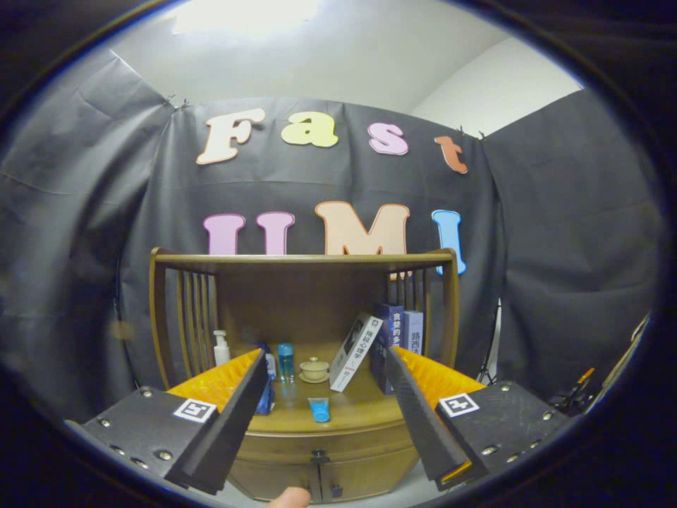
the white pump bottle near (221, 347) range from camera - 51 centimetres
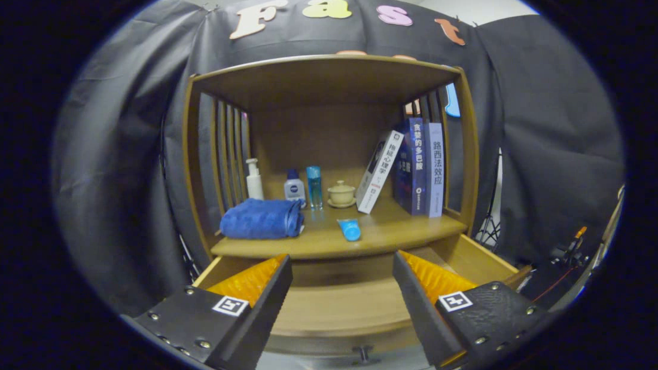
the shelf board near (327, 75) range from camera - 34 centimetres
